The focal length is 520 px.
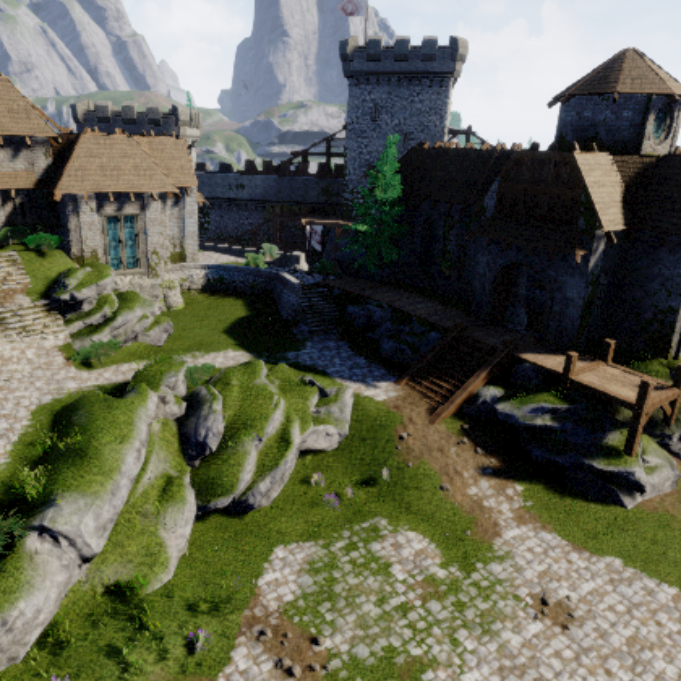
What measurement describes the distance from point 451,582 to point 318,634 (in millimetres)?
4632

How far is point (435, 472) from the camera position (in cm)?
2142

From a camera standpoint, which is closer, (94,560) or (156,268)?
(94,560)

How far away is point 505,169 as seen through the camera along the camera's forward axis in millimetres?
26091

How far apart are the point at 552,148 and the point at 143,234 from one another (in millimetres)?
24063

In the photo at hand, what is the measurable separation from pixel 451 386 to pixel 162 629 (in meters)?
15.4

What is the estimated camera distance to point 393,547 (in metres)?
18.3

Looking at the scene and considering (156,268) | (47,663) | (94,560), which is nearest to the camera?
(47,663)

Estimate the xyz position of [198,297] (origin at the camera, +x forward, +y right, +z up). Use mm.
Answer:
(35842, -10036, 3112)

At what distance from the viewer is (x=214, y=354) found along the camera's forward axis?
27.4 meters

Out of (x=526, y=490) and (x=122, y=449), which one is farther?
(x=526, y=490)

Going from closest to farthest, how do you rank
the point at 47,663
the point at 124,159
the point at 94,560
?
1. the point at 47,663
2. the point at 94,560
3. the point at 124,159

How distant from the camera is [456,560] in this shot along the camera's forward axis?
1800 cm

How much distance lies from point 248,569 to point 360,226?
23.1 meters

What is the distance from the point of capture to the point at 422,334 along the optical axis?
89.8ft

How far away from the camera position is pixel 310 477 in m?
21.4

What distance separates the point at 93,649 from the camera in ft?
44.2

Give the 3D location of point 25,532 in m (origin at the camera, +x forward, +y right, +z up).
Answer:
(13.94, -8.55, -5.15)

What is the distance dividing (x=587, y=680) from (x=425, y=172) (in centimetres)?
2878

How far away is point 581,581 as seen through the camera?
17.6m

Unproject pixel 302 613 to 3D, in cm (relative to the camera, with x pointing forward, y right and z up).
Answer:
(1560, -116, -788)

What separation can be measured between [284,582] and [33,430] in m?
10.3

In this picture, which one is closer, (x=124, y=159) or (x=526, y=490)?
(x=526, y=490)
